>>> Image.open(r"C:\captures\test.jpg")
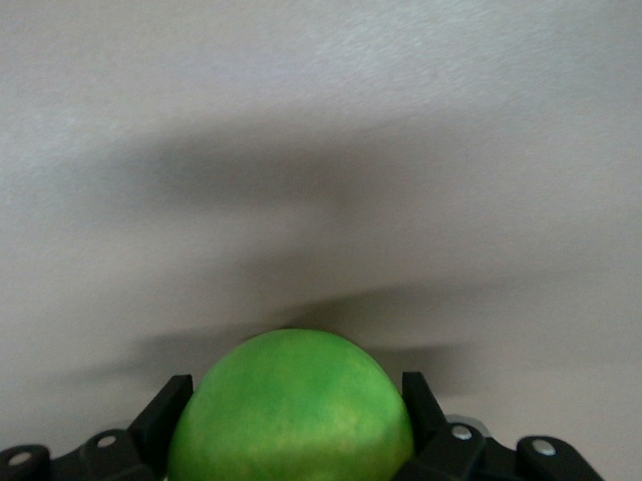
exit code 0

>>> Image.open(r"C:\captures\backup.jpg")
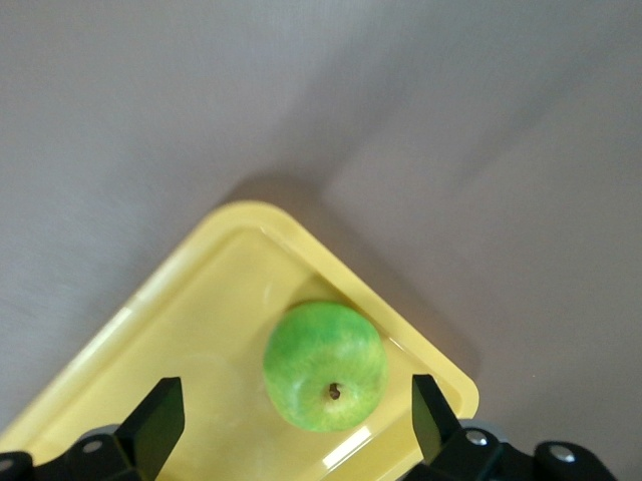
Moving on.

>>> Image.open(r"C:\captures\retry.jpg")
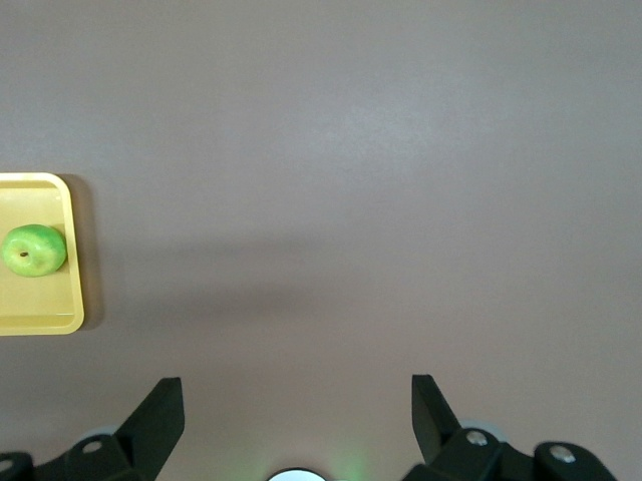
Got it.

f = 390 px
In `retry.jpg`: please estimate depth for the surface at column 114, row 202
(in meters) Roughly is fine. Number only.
0.63
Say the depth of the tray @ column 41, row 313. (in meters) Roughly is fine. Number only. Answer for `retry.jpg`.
0.66
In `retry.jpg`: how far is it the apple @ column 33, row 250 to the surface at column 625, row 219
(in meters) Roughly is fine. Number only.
0.94
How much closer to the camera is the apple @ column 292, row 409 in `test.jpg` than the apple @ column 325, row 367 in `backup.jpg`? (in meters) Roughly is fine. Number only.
0.12
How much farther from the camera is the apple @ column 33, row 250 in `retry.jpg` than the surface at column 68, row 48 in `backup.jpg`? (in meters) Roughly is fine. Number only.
0.37
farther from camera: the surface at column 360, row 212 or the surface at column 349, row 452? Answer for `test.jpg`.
surface at column 360, row 212
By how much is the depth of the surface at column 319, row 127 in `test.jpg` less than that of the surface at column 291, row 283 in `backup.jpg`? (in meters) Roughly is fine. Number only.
0.14
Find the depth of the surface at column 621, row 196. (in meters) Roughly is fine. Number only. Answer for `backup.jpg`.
0.29
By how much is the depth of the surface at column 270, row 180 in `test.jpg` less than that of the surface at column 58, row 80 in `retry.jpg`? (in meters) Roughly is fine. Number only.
0.46
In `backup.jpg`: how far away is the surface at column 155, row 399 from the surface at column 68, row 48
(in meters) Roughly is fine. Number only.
0.19
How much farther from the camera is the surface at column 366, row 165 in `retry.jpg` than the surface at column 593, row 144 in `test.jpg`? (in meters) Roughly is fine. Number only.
0.49
